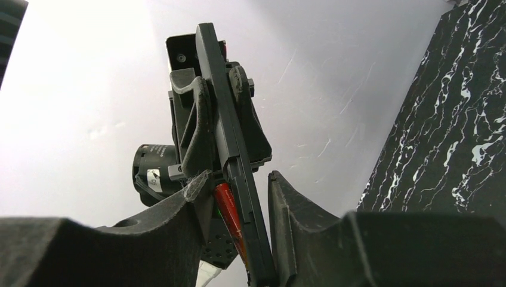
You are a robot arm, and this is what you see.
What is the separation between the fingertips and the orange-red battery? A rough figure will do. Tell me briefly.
The orange-red battery is 0.02 m away.

